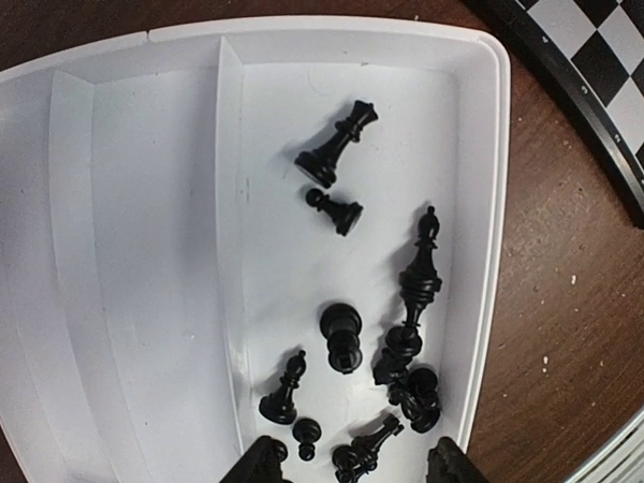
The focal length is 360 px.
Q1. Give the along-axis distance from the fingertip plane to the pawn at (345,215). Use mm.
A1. 79 mm

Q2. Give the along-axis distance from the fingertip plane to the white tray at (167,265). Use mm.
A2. 80 mm

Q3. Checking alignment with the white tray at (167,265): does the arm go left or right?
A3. left

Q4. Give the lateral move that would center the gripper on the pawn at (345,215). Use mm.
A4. left 4 mm

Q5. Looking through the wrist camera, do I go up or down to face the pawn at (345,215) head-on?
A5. up

